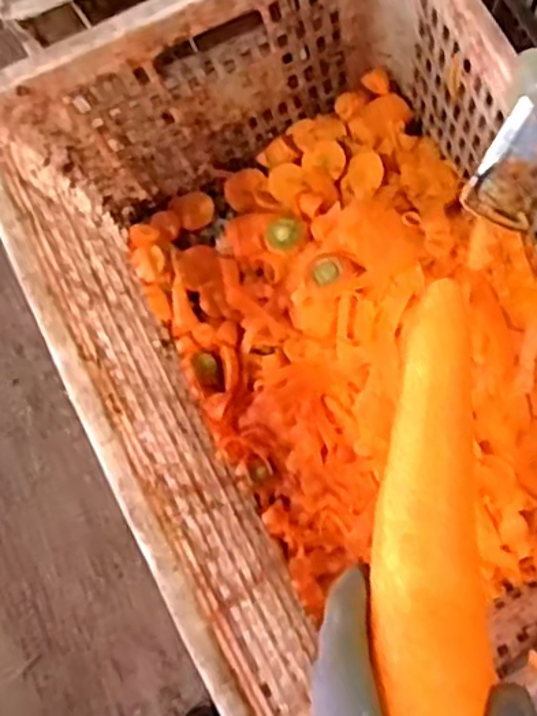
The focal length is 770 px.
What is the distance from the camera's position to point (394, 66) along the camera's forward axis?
2.324ft

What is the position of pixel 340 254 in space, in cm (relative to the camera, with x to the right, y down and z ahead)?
(6.8, -9.5, 68.7)

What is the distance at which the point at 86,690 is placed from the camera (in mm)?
762

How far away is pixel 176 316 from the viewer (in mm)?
756

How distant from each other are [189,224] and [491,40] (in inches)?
14.80

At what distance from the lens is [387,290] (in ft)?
2.144

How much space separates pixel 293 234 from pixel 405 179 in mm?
123

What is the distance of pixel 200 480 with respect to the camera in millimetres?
630

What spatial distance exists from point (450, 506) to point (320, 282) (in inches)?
15.21

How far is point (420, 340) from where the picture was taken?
34.7 cm

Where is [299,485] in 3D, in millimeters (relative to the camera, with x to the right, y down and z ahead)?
(33, 106, 693)

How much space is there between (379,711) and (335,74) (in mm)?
565

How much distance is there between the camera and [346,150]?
0.731m

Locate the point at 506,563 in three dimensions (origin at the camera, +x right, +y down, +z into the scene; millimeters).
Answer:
(203, 170, 648)

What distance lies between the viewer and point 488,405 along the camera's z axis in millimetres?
611

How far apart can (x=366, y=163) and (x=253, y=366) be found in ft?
0.721

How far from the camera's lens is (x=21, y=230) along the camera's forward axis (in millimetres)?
531

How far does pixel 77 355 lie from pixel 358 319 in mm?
242
